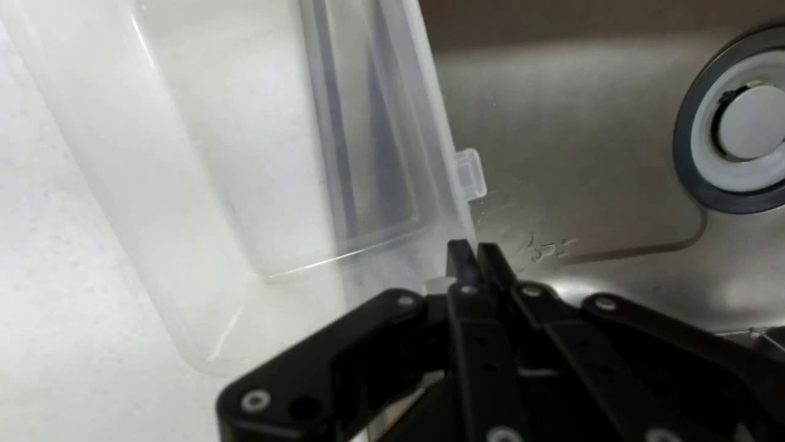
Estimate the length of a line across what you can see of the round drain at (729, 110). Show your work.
Actual size ≈ 17.1 cm
Endpoints: (729, 46), (729, 212)
Size in the image = 212 - 46 = 166 px
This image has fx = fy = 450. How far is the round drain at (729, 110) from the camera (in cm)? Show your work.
Depth = focal length · actual size / size in the image = 450 · 17.1 / 166 = 46.4 cm
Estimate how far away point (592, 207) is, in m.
0.461
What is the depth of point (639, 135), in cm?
43.9
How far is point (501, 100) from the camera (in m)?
0.415
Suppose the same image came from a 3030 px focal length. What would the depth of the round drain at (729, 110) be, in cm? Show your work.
Depth = focal length · actual size / size in the image = 3030 · 17.1 / 166 = 312.1 cm
